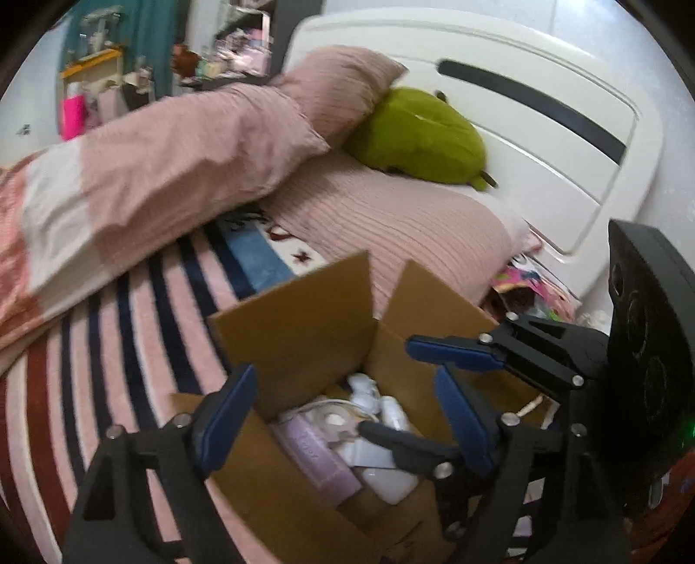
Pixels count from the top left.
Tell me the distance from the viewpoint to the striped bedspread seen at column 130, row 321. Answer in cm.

30.3 centimeters

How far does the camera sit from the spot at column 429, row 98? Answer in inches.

18.6 inches

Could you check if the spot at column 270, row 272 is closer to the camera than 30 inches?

yep

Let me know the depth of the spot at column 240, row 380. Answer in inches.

3.9 inches

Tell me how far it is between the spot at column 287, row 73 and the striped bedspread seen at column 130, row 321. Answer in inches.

21.2 inches

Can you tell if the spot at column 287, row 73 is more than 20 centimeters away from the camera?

yep

